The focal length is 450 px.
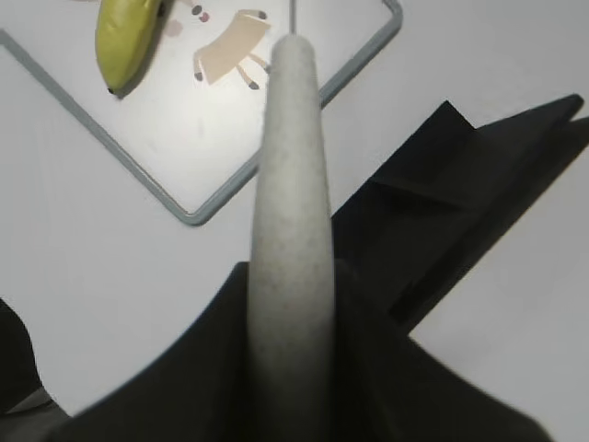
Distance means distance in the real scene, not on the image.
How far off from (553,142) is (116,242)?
0.276 meters

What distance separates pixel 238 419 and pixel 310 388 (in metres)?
0.014

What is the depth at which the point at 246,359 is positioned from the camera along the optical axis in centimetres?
8.9

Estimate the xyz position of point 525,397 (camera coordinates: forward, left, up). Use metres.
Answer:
(0.339, -0.170, -0.144)

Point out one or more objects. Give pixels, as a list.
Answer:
- pale knife handle (290,193)

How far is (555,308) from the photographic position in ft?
1.115

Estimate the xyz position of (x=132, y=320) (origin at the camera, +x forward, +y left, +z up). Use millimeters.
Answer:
(322, 116, -83)

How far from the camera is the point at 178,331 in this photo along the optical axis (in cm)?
32.4

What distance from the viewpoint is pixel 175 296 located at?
1.063 feet

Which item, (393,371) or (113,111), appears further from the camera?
(113,111)

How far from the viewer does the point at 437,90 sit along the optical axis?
33.2 centimetres

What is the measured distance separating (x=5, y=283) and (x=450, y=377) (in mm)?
336

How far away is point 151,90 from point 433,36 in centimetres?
20.5

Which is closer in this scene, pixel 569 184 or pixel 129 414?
pixel 129 414

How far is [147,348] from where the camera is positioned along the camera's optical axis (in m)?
0.323

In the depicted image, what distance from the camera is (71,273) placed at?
320mm

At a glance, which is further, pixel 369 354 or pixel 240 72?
pixel 240 72

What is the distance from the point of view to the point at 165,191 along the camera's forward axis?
317mm
